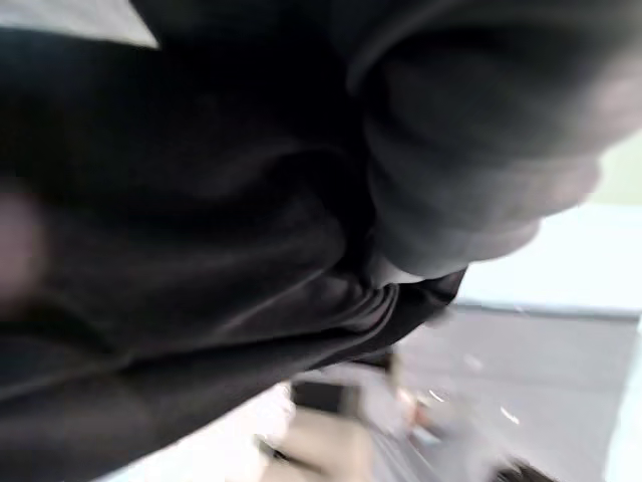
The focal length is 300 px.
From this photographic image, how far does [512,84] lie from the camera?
63mm

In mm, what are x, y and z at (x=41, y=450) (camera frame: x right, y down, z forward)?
(-75, 52, 78)

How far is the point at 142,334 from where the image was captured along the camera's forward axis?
0.09 metres

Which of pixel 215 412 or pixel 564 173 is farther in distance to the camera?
pixel 215 412

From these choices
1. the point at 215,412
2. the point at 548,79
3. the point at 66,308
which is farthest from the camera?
the point at 215,412

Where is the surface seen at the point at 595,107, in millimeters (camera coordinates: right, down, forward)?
(56, -30, 63)

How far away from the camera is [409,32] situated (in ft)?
0.21

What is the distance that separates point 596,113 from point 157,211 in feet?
0.36

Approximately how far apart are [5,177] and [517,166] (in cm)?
12.4

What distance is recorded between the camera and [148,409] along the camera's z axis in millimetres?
93

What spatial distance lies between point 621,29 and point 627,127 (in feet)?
0.08

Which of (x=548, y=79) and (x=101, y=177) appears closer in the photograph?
(x=548, y=79)

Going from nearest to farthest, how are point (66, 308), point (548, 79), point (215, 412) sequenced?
point (548, 79) → point (66, 308) → point (215, 412)

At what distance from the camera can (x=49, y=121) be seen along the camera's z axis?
0.254 ft

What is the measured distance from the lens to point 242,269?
9.7 cm

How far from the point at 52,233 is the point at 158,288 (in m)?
0.03

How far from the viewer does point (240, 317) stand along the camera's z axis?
4.00 inches

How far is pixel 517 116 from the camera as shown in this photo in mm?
66

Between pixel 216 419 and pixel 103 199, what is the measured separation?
82mm

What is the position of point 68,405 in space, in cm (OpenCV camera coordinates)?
(-7.0, 4.1, 8.1)

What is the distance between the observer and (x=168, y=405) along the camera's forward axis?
0.317 ft

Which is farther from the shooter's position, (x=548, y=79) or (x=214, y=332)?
(x=214, y=332)

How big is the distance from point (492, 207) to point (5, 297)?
0.13m
